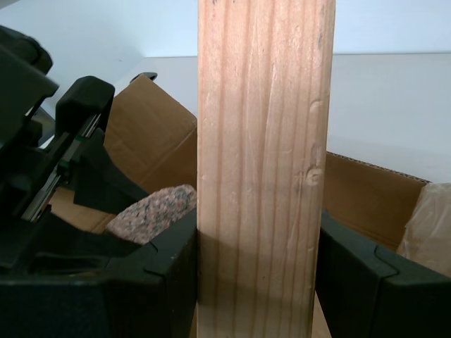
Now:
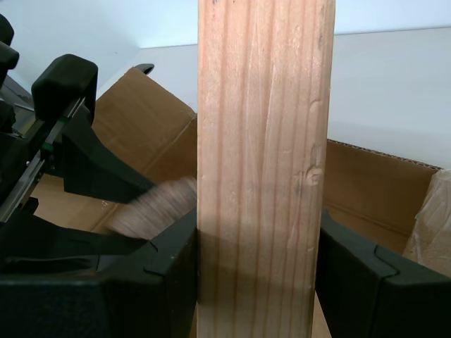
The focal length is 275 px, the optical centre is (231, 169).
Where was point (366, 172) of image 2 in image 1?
[360, 183]
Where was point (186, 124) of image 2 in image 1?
[189, 131]
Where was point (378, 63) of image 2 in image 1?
[374, 83]
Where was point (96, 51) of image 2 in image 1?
[101, 57]
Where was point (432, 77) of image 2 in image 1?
[424, 98]
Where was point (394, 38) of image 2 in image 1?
[389, 60]
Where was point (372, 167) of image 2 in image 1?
[366, 179]
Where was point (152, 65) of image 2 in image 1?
[155, 74]
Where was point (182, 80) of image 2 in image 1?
[185, 90]
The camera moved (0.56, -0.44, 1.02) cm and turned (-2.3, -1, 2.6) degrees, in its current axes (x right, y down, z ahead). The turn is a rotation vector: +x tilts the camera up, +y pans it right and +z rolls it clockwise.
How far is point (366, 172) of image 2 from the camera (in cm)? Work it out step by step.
Match in image 1: (360, 183)
Lens distortion: small
With the camera's turn undone = (360, 183) rotated by (2.3, 1, -2.6) degrees = (366, 166)
Shift in y = 166 - 172 = -6 px, too small to triangulate
Estimated depth ≈ 21.5 cm
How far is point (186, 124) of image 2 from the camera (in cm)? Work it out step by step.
Match in image 1: (189, 131)
Lens distortion: small
With the camera's turn undone = (189, 131) rotated by (2.3, 1, -2.6) degrees = (192, 122)
Shift in x = 192 - 186 = 6 px, too small to triangulate
Estimated depth ≈ 29.7 cm
